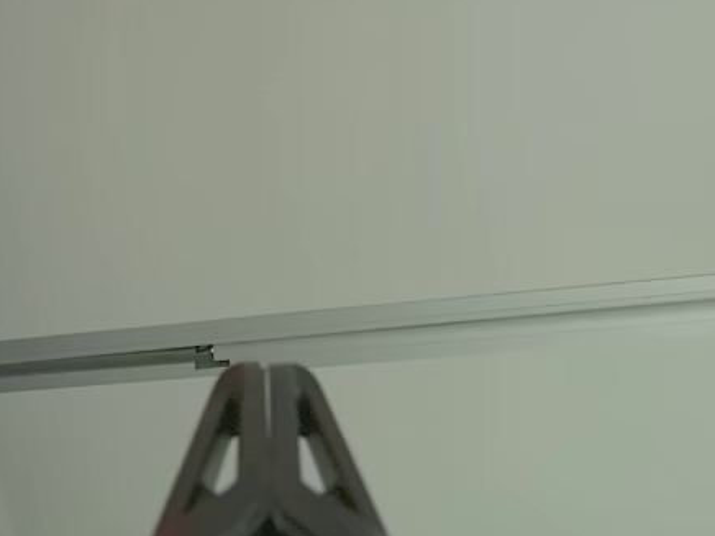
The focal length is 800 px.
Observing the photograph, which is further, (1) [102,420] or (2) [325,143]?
(1) [102,420]

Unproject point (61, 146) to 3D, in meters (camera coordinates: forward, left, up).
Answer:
(0.678, 0.253, 0.105)

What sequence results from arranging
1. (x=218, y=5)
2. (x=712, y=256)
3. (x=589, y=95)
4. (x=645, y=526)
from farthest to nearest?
1. (x=645, y=526)
2. (x=712, y=256)
3. (x=589, y=95)
4. (x=218, y=5)

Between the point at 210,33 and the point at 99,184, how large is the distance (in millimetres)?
162

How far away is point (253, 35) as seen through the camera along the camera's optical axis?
66.7 cm

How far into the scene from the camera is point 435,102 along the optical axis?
0.71 metres

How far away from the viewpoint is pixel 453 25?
68.9 cm

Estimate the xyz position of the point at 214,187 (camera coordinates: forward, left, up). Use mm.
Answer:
(716, 128, 72)

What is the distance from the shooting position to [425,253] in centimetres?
77.7

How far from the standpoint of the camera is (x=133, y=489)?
85.6cm

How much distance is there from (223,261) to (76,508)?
35.0cm

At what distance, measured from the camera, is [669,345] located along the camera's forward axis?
86.5 centimetres

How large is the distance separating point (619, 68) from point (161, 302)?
458 millimetres

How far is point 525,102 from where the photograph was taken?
0.73 m

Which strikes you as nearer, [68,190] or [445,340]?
[68,190]

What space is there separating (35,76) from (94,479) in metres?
0.43

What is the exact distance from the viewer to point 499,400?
87.1 centimetres

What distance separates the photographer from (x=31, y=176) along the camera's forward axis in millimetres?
685

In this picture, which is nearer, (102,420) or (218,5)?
(218,5)

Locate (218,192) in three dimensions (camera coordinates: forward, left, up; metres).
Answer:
(0.718, 0.124, 0.068)

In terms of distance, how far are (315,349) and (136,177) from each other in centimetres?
24.5

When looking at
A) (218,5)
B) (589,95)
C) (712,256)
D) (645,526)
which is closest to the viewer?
(218,5)

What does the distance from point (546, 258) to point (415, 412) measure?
213mm
